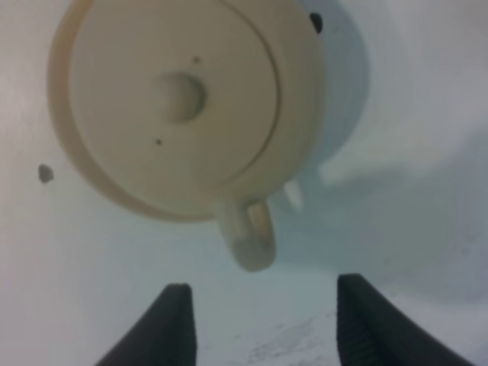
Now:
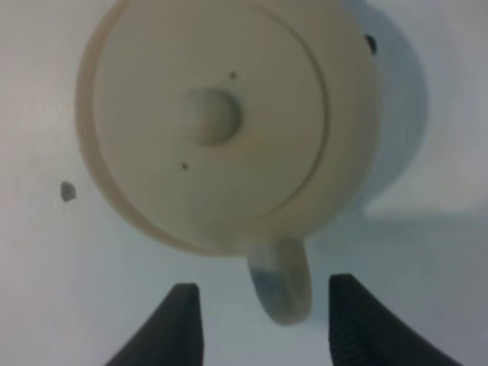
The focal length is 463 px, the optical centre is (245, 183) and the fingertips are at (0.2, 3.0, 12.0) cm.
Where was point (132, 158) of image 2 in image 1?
[110, 137]
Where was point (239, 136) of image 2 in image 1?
[205, 112]
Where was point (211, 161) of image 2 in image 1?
[183, 134]
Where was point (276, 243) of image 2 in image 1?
[242, 202]
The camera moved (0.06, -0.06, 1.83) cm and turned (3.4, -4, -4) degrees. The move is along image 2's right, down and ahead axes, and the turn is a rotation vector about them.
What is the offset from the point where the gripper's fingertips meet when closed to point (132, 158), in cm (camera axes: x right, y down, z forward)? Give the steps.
Same point in image 1: (110, 137)
Lens distortion: small, but there's too little parallax to triangulate reliably
Depth ≈ 13.3 cm
Right of the camera = (x − centre x) × depth ÷ focal length = (132 − 245) × 13.3 ÷ 463 = -3.2 cm
Down from the camera = (y − centre y) × depth ÷ focal length = (158 − 183) × 13.3 ÷ 463 = -0.7 cm
From the fingertips = (right, down, depth) − fingertips = (-3.2, -0.7, 13.3) − (0.2, 3.0, 12.0) = (-3.4, -3.7, 1.3) cm
Is that point where the fingertips would close? no
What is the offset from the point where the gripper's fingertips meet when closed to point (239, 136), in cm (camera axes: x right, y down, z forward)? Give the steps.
Same point in image 1: (205, 112)
Lens distortion: small
Without the rotation = (205, 112) rotated by (-3.4, 4, 4) degrees = (242, 139)
Parallax in x = 242 − 239 = 3 px, too small to triangulate
Depth ≈ 12.5 cm
Right of the camera = (x − centre x) × depth ÷ focal length = (239 − 245) × 12.5 ÷ 463 = -0.2 cm
Down from the camera = (y − centre y) × depth ÷ focal length = (136 − 183) × 12.5 ÷ 463 = -1.3 cm
From the fingertips = (right, down, depth) − fingertips = (-0.2, -1.3, 12.5) − (0.2, 3.0, 12.0) = (-0.4, -4.3, 0.5) cm
Is that point where the fingertips would close? no
